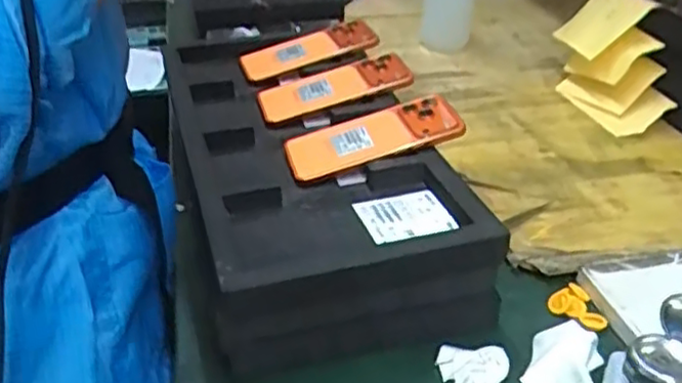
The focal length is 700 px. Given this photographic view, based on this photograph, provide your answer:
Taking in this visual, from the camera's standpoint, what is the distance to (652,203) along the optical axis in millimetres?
722

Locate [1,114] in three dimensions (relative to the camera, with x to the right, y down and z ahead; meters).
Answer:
(-0.143, -0.033, 0.293)

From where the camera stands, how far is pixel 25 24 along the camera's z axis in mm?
307

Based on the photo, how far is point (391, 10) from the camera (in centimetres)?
126.3

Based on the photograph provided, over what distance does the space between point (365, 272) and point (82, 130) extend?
0.23 metres

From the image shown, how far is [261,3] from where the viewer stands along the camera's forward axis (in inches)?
40.95

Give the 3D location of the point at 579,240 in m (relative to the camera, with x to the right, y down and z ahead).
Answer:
(0.226, 0.046, 0.661)

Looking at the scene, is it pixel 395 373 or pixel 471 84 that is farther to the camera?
pixel 471 84

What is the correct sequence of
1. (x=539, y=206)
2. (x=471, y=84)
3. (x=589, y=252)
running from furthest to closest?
(x=471, y=84)
(x=539, y=206)
(x=589, y=252)

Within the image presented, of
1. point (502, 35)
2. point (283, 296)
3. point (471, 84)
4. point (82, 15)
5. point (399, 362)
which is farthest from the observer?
point (502, 35)

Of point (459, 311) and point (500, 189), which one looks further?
point (500, 189)

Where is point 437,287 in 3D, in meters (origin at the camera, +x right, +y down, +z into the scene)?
(0.074, 0.073, 0.531)

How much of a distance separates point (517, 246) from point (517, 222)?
4.6 cm

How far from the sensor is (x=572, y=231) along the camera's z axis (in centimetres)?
67.1

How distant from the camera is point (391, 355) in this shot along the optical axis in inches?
21.45

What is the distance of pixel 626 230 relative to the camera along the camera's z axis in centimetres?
67.4

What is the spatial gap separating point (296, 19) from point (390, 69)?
1.077 feet

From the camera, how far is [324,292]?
502 mm

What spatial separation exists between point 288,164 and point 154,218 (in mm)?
144

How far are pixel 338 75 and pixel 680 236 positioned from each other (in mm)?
390

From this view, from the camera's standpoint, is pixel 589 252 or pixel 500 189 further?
pixel 500 189

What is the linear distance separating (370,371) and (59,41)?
0.33 meters

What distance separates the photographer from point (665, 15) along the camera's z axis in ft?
2.82
